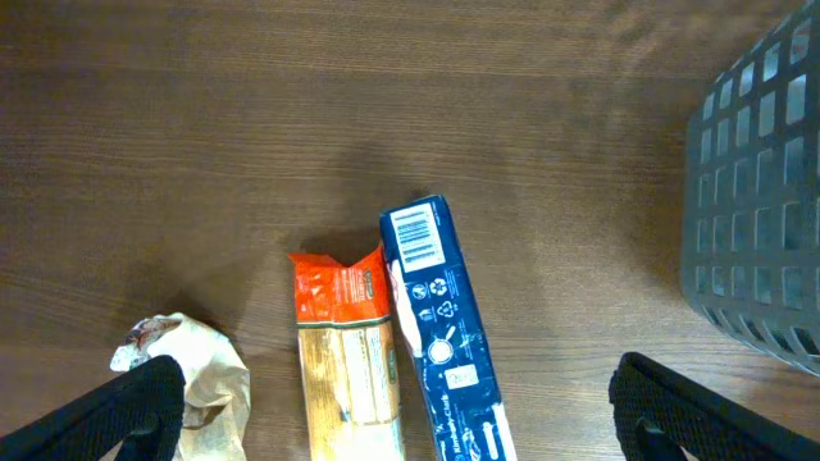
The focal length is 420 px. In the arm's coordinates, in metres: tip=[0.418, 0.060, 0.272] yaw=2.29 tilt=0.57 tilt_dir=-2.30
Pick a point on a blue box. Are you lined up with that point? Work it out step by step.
Blue box: pixel (437, 309)
Spot straight below the gripper: (430, 308)
Offset right in the image ≈ 0.006 m
Offset up in the image ≈ 0.000 m
Image right, in the arm's axes = (cos(yaw), sin(yaw)) = (cos(2.29), sin(2.29)) = (-0.659, 0.752)
Image up, in the arm's axes = (-sin(yaw), cos(yaw)) = (-0.752, -0.659)
Move = offset right × image right + offset up × image up = 0.006 × (-0.659, 0.752) + 0.000 × (-0.752, -0.659) = (-0.004, 0.005) m
Target = tip + move = (0.418, 0.060) + (-0.004, 0.005) = (0.414, 0.065) m
Distance to move = √((-0.004)² + 0.005²) = 0.006 m
Lined up (within 0.02 m)? 0.006 < 0.02, so yes
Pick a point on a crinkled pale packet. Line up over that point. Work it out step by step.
Crinkled pale packet: pixel (169, 334)
Spot straight below the gripper: (430, 308)
Offset right in the image ≈ -0.205 m
Offset up in the image ≈ -0.025 m
Image right, in the arm's axes = (cos(yaw), sin(yaw)) = (cos(2.29), sin(2.29)) = (-0.659, 0.752)
Image up, in the arm's axes = (-sin(yaw), cos(yaw)) = (-0.752, -0.659)
Move = offset right × image right + offset up × image up = -0.205 × (-0.659, 0.752) + (-0.025) × (-0.752, -0.659) = (0.154, -0.138) m
Target = tip + move = (0.418, 0.060) + (0.154, -0.138) = (0.572, -0.078) m
Distance to move = √(0.154² + (-0.138)²) = 0.207 m
Lined up before the move (within 0.02 m)? 0.207 ≥ 0.02, so no
